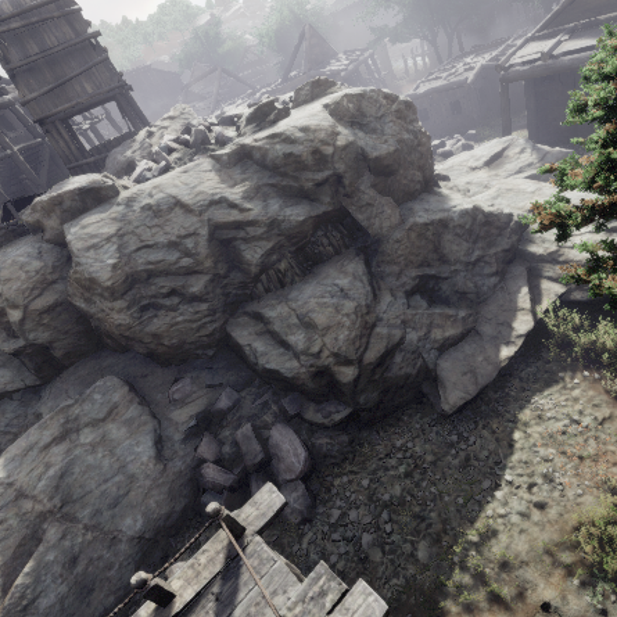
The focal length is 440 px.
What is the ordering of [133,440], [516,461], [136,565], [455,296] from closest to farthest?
[516,461], [136,565], [133,440], [455,296]

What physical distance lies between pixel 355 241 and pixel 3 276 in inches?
363

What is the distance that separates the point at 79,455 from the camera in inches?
405

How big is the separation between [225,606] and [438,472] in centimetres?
483

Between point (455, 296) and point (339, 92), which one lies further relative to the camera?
point (339, 92)

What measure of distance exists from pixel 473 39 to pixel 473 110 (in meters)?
27.2

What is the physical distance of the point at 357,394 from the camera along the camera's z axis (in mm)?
10279

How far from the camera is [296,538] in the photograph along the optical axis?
9.24 metres

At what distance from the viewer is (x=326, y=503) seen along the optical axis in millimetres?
9584

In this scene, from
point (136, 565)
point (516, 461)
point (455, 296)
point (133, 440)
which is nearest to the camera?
point (516, 461)

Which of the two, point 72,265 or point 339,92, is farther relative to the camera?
point 339,92

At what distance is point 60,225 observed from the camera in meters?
12.5

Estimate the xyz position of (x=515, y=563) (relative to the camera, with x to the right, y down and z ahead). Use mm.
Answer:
(3421, 4173, 7356)

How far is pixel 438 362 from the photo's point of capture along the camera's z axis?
1057cm

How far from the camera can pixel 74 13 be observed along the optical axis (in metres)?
16.9

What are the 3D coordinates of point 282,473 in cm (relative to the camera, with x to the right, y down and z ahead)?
(-53, 356, 1006)

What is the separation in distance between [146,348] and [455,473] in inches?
315

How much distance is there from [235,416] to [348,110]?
28.9ft

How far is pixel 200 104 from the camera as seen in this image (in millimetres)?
38860

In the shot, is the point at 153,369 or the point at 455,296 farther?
the point at 153,369

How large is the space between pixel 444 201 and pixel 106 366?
10431 millimetres

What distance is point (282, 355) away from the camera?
10523 millimetres

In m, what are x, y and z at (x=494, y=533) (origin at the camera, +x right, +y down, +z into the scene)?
(3.29, 3.92, 7.84)
